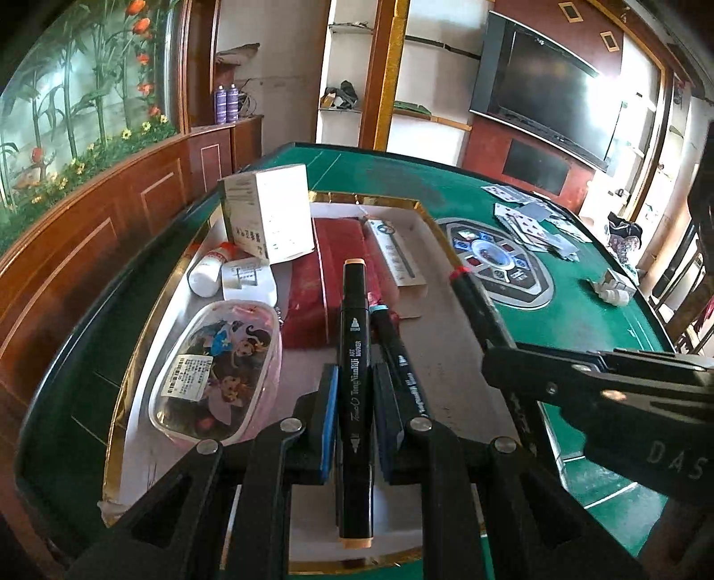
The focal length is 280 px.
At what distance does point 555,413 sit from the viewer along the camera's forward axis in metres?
0.165

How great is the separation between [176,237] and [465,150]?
166.8 centimetres

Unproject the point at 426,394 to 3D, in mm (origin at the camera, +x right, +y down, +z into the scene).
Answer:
(48, 63, 173)

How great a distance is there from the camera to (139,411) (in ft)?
0.394

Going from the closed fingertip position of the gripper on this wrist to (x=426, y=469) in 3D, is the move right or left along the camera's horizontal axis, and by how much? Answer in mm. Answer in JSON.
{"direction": "right", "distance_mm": 19}

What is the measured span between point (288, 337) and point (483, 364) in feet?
0.413

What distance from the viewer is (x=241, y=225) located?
215 mm

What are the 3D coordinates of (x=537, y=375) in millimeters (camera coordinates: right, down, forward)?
(71, 29, 87)

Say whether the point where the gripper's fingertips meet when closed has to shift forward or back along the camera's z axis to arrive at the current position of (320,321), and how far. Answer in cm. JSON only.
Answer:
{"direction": "forward", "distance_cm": 5.7}

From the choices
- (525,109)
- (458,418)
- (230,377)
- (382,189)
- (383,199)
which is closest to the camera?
(230,377)

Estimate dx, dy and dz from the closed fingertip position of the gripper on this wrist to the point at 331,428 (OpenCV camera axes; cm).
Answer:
(-0.8, 0.7, -4.9)

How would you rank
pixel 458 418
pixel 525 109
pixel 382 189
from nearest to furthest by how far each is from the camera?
pixel 458 418
pixel 382 189
pixel 525 109

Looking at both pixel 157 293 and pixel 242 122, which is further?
pixel 242 122

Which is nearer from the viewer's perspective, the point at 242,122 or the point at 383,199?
the point at 383,199

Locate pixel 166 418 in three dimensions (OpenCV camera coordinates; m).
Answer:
(-0.099, 0.062, 0.109)

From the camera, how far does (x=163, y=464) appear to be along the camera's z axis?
0.361 ft

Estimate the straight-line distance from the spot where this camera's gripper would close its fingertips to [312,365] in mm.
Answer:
56

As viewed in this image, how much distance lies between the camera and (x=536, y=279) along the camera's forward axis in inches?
11.80

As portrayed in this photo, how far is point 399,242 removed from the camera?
272mm

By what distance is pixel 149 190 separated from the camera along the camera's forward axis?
811 mm

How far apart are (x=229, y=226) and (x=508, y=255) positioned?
0.344m

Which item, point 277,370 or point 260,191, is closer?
point 277,370

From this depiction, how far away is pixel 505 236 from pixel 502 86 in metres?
1.359

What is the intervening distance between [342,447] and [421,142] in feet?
5.563

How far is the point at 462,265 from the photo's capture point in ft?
0.726

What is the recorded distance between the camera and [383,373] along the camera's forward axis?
0.110 meters

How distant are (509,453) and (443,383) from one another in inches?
4.80
